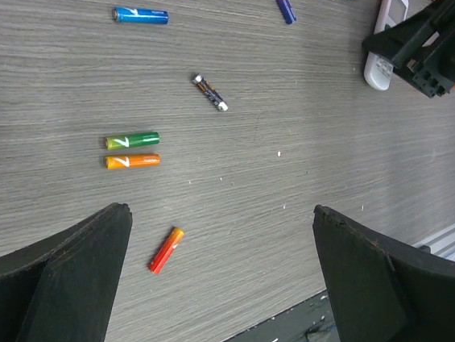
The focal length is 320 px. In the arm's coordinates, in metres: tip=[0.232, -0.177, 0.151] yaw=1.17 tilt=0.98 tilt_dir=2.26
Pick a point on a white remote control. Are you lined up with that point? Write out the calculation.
White remote control: at (395, 2)
Where the gripper would land if lowered straight down: (129, 186)
Offset right in the picture ≈ 0.356 m
Offset up in the picture ≈ 0.234 m
Picture right, in the arm's axes = (cos(yaw), sin(yaw)) = (cos(1.17), sin(1.17)) = (0.390, 0.921)
Picture up, in the arm's axes = (-sin(yaw), cos(yaw)) = (-0.921, 0.390)
Move = offset right × picture right + offset up × picture up = 0.356 × (0.390, 0.921) + 0.234 × (-0.921, 0.390) = (-0.077, 0.419) m
Goal = tip + move = (0.232, -0.177) + (-0.077, 0.419) = (0.155, 0.242) m
Length of the move = √((-0.077)² + 0.419²) = 0.426 m
Lined up (within 0.02 m)? 0.426 ≥ 0.02, so no
